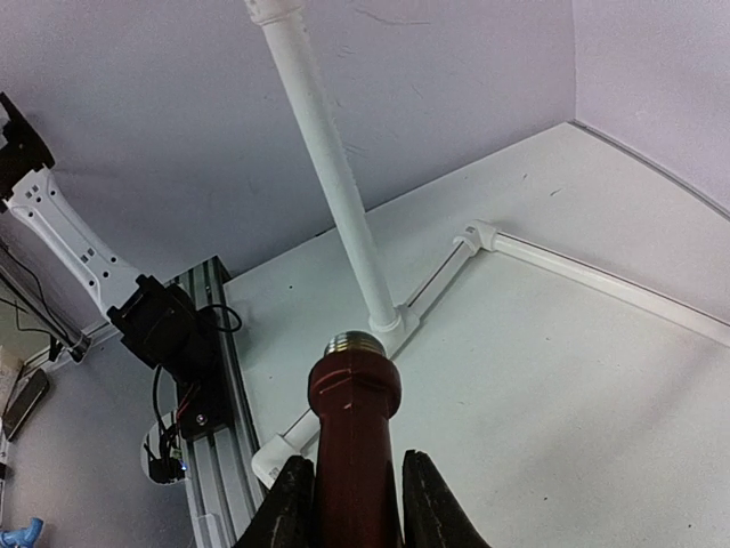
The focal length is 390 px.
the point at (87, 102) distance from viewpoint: 15 in
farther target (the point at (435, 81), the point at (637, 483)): the point at (435, 81)
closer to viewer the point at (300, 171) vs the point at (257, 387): the point at (257, 387)
